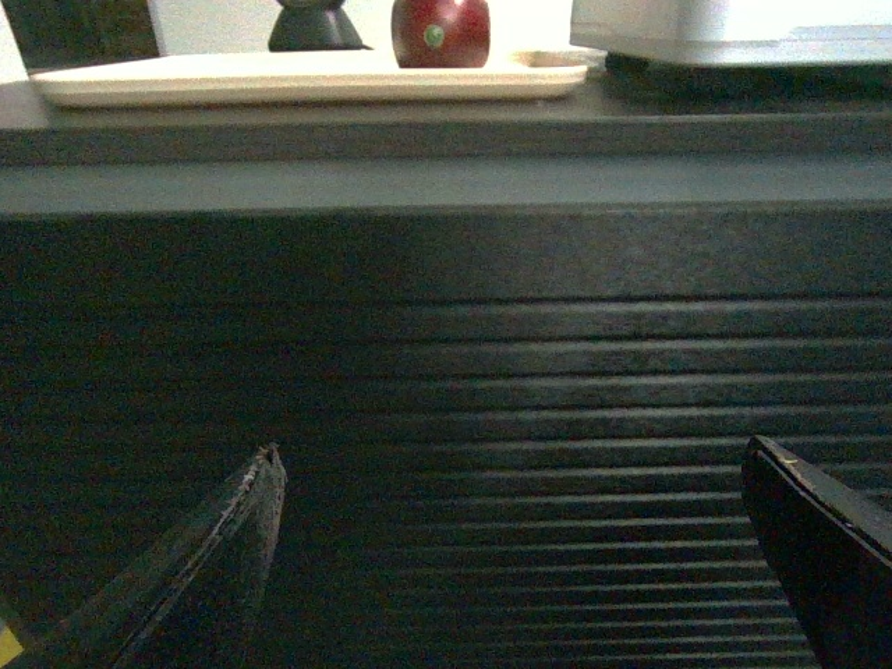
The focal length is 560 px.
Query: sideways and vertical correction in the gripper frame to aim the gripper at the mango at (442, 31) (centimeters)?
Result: The in-plane displacement from the gripper axis to the mango at (442, 31) amounts to 1.6 centimeters to the left and 6.2 centimeters up.
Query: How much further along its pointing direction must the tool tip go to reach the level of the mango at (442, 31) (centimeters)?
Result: Close to 34.8 centimeters.
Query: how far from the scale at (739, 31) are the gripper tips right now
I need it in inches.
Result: 10.0 inches in a straight line.
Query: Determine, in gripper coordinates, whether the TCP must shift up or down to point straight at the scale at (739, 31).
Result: To aim directly at the scale at (739, 31), the end effector must shift, in its own frame, up.
